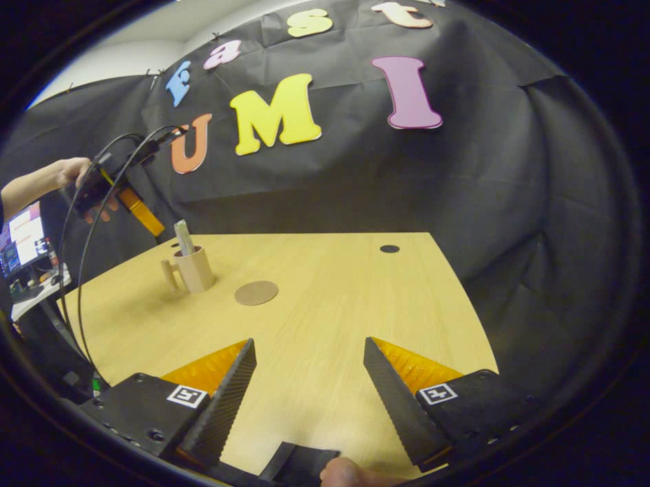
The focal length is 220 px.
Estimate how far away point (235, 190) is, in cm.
79.7
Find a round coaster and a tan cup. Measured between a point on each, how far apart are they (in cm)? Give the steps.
Round coaster: at (255, 293), depth ≈ 44.1 cm
Tan cup: at (193, 265), depth ≈ 44.1 cm
Offset across the image ≈ 15.7 cm
Depth offset = 44.1 - 44.1 = 0.0 cm
Straight-line distance = √(offset across the image² + depth offset²) = √(15.7² + 0.0²) = 15.7 cm
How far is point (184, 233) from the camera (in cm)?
43.6
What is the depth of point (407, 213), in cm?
62.8
